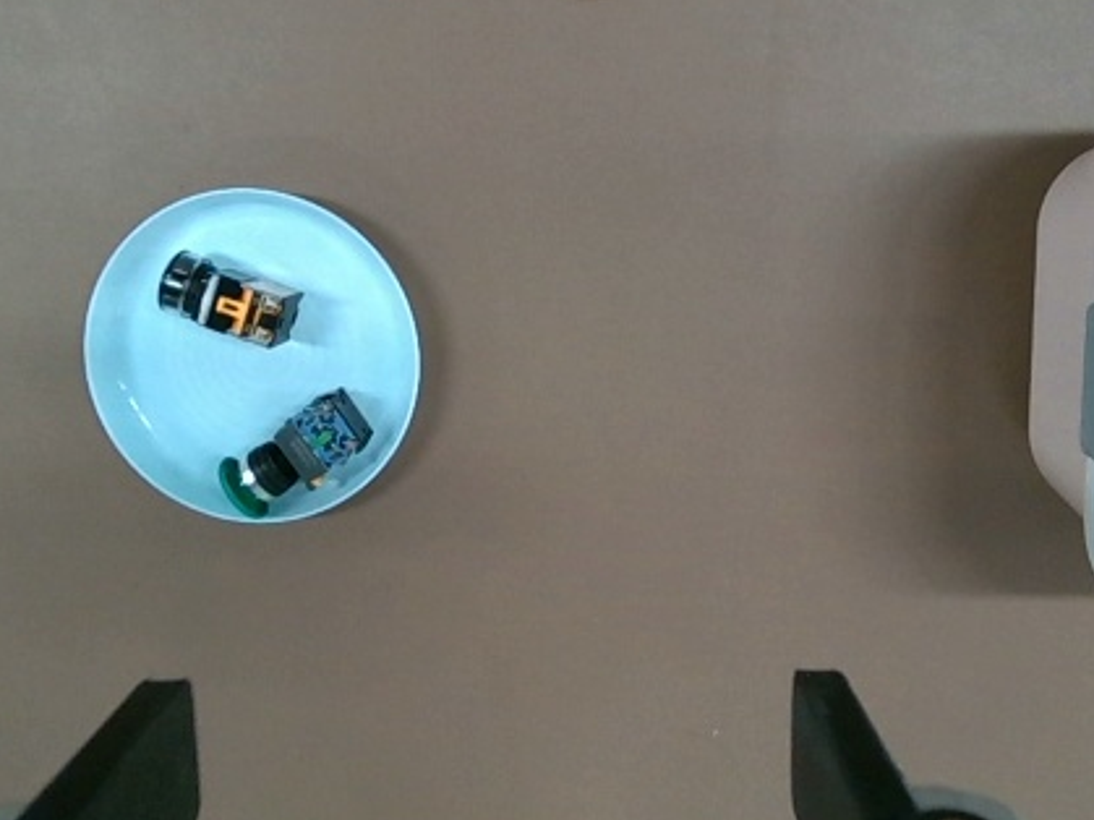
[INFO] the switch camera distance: 52.7 centimetres
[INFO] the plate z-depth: 56.9 centimetres
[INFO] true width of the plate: 18.8 centimetres
